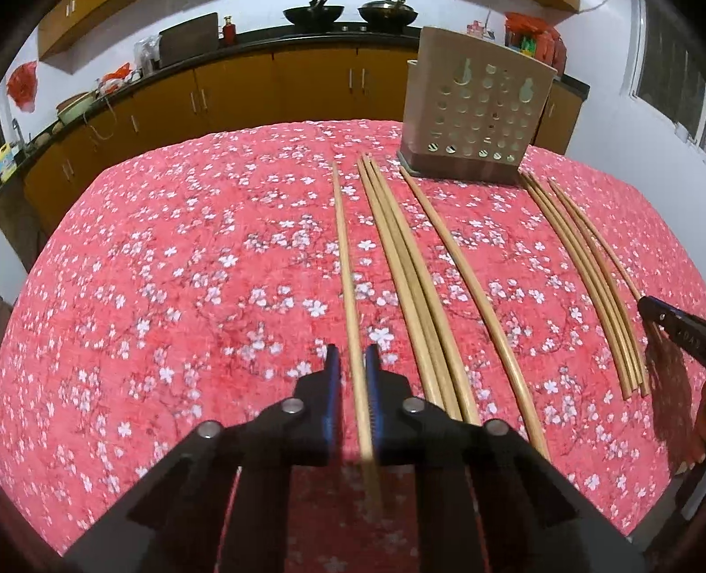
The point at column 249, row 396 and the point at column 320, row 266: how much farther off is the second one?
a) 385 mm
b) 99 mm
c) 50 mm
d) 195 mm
c
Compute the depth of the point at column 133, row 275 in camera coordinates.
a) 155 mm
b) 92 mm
a
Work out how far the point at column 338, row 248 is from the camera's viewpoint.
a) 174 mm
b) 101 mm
a
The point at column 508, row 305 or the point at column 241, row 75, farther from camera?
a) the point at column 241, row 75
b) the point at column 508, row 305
a
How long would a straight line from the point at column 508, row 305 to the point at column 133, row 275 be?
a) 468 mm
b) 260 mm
b
